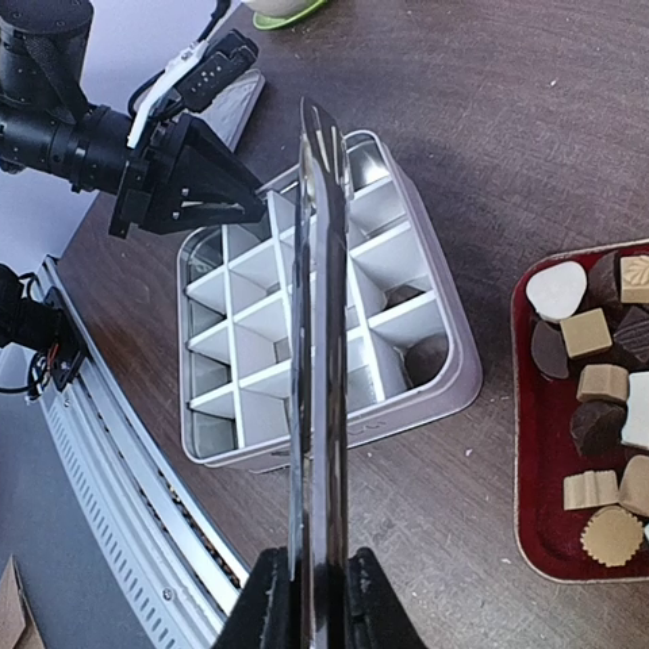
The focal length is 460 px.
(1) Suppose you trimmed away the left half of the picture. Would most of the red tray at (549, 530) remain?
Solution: Yes
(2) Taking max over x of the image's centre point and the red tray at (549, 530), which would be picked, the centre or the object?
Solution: The object
